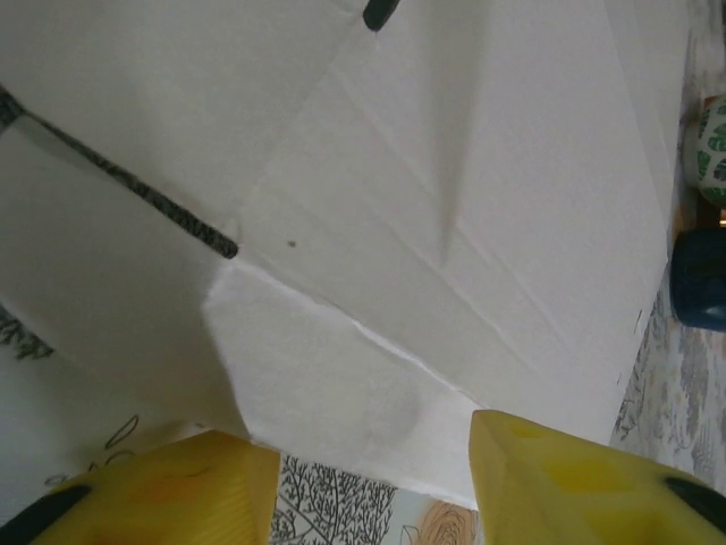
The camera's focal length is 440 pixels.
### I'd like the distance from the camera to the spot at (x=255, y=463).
Roughly 7.9 cm.

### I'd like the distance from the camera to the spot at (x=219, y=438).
Roughly 8.0 cm.

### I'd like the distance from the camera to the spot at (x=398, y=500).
Roughly 13.6 cm.

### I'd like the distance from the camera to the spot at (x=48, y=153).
Roughly 6.8 cm.

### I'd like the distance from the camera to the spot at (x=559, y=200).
Roughly 20.8 cm.

